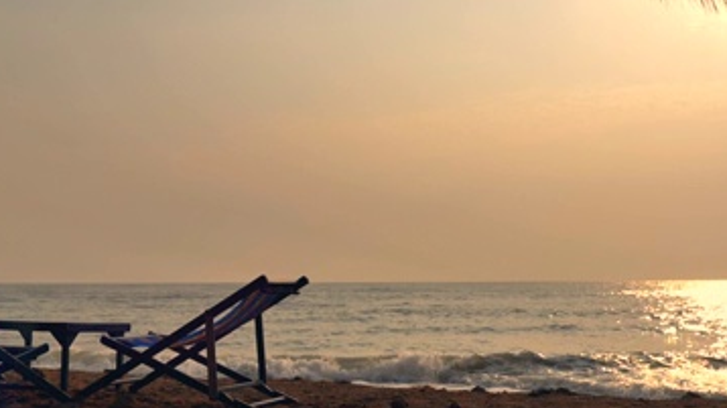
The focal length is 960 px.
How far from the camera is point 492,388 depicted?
13.1 metres

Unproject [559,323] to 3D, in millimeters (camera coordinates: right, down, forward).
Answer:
(7495, 4593, 37672)

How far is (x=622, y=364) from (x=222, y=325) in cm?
1208

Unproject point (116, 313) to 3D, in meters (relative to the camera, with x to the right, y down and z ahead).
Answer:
(-11.86, 5.27, 45.52)

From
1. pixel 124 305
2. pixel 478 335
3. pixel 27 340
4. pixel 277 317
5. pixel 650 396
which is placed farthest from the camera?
pixel 124 305

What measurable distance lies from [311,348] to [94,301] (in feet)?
134

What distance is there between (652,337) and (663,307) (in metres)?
28.4

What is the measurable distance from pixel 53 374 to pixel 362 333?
19.0m

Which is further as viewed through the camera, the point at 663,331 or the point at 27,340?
the point at 663,331

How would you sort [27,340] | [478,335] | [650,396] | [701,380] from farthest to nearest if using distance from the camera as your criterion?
1. [478,335]
2. [701,380]
3. [650,396]
4. [27,340]

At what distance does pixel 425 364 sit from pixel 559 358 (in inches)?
123

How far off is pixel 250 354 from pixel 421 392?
10814mm

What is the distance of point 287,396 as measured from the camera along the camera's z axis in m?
8.64

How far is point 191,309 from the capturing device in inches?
1904

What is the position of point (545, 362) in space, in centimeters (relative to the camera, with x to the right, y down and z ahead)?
(300, 262, 1626)

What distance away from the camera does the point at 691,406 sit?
8.93m

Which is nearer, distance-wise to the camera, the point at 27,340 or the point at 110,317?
the point at 27,340

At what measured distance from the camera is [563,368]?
53.6 ft

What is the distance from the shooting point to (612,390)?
13.5 metres

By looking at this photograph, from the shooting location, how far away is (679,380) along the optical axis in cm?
1577

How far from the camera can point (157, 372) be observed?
7.75 metres

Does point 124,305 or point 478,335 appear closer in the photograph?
point 478,335

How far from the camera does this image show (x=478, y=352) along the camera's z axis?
2404 centimetres
